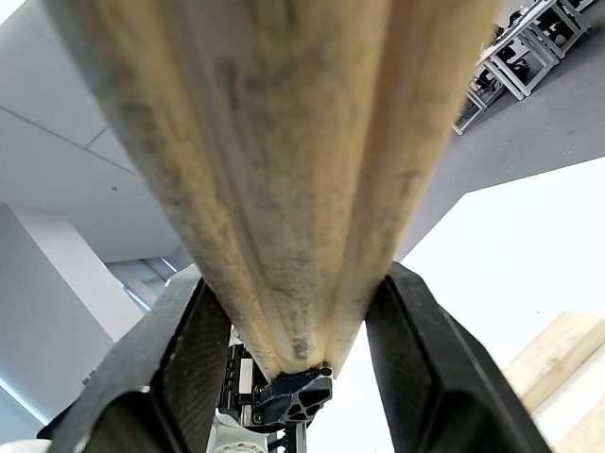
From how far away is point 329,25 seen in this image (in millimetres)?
31

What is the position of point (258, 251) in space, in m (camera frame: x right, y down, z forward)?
(-0.008, 0.001, 0.057)

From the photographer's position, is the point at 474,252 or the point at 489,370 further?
the point at 474,252

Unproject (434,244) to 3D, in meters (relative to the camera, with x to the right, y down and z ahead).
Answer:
(0.303, 0.002, 0.647)

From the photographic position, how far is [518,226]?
0.46 m

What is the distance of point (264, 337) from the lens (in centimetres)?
8.8

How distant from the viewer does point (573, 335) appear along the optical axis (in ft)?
0.81

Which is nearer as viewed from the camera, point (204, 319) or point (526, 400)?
point (204, 319)

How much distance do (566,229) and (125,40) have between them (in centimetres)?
50.3

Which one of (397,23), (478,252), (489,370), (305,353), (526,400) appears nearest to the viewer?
(397,23)

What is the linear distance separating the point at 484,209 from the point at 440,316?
0.63m

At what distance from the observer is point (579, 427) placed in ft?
0.64

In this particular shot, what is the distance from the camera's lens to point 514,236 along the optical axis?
0.45 metres

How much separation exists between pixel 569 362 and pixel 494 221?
342 mm

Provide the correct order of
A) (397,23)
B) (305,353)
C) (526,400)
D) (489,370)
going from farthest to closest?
1. (526,400)
2. (305,353)
3. (489,370)
4. (397,23)

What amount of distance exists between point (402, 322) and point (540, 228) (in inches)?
18.92

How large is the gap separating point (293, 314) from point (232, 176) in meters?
0.04

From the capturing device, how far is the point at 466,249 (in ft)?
1.74

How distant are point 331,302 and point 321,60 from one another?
0.06 m

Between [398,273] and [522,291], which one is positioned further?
[522,291]

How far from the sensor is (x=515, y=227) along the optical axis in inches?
18.20

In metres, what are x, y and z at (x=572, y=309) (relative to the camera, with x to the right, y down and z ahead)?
(0.277, 0.066, 0.290)

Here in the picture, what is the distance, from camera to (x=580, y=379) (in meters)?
0.24
